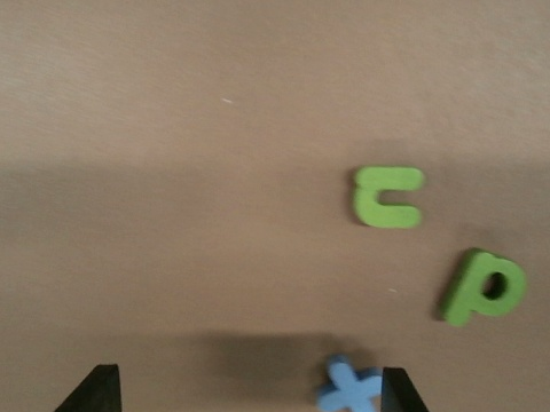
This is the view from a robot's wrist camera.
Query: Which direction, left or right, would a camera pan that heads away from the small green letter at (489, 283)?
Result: left
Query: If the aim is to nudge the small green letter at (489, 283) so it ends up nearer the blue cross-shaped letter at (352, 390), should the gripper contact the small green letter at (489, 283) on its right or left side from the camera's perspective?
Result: right
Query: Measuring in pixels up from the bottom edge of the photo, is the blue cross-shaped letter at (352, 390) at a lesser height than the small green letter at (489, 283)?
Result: yes
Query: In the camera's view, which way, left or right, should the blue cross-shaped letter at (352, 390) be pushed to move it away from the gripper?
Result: right
